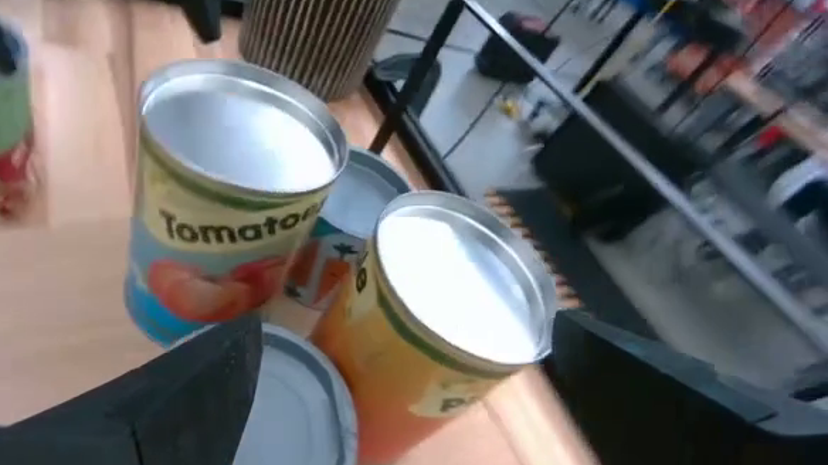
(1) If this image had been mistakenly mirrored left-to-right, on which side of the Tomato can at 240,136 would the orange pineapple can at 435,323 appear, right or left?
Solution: left
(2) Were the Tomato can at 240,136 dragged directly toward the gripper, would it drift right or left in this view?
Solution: right
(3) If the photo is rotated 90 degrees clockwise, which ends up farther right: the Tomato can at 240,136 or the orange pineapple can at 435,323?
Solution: the Tomato can
